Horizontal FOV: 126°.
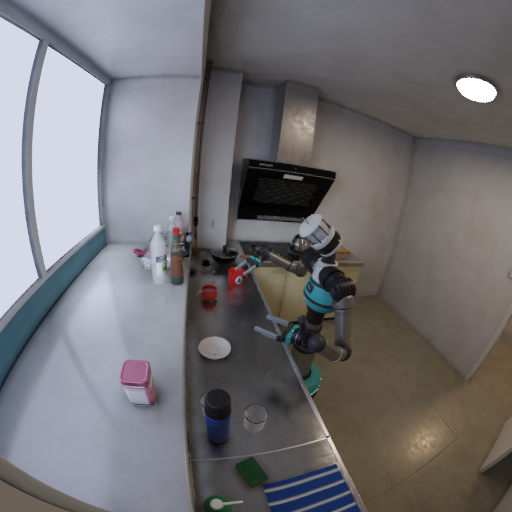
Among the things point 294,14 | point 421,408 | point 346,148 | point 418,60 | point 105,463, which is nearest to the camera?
point 105,463

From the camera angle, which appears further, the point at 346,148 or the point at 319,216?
the point at 346,148

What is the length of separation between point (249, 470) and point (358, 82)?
2.359 metres

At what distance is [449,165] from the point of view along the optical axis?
1.934 metres

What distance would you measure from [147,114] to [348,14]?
129.2 cm

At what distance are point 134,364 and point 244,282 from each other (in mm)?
1180

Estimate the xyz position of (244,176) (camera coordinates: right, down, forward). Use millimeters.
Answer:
(-102, -708, 1991)

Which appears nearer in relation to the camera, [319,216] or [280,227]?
[319,216]

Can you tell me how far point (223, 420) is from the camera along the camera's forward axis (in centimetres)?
51.9

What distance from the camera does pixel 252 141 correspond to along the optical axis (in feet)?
6.785

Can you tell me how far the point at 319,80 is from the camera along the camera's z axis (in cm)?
152.4

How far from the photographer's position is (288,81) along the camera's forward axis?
1.633 metres

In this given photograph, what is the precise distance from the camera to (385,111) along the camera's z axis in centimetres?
184.9

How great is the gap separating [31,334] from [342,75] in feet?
7.862

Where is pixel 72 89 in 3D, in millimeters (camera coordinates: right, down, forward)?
(-910, -826, 682)

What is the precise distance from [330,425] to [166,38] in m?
2.513

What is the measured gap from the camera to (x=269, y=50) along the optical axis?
1.122 metres

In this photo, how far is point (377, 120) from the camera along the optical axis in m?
2.204

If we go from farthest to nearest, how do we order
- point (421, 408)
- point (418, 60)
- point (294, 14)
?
point (421, 408) → point (418, 60) → point (294, 14)

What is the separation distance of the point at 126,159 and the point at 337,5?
4.890 ft

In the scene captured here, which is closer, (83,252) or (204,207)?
(83,252)

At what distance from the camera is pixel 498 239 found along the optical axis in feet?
4.606

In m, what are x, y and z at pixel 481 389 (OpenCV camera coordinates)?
(2.499, 1.479, 1.385)
